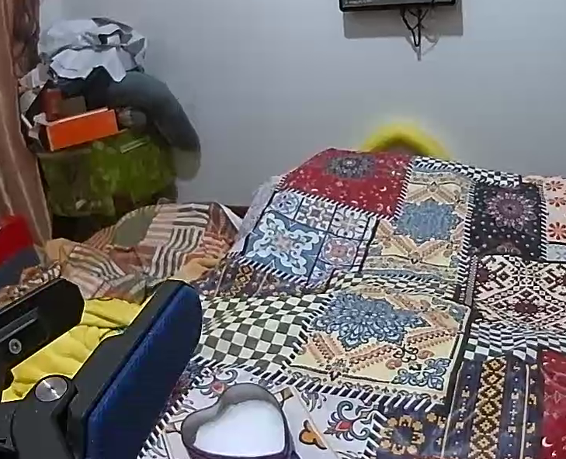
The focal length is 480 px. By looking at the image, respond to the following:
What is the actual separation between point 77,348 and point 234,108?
1.386 metres

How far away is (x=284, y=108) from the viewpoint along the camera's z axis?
1.793 m

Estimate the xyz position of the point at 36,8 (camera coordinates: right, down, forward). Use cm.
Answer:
(-128.6, -99.4, 196.9)

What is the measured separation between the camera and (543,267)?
0.721 meters

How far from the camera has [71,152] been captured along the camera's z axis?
67.44 inches

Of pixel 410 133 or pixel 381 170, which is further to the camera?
pixel 410 133

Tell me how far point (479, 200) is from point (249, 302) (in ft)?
1.664

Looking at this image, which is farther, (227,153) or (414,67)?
(227,153)

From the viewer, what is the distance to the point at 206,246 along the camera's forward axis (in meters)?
1.272

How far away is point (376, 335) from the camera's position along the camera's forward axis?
0.516 m

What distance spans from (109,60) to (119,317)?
1.290 m

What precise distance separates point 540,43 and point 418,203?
2.861 feet

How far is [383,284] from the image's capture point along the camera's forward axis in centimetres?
67.9

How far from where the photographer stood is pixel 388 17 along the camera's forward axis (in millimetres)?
1481

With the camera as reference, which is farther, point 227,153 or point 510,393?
point 227,153

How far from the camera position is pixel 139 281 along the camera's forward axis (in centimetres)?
111.4

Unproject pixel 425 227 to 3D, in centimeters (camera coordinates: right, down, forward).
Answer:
(25.9, -0.1, 85.5)

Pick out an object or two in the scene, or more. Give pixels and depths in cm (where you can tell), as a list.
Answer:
- soft patchwork quilt (414, 308)
- heart-shaped tin (241, 433): 42.0 cm
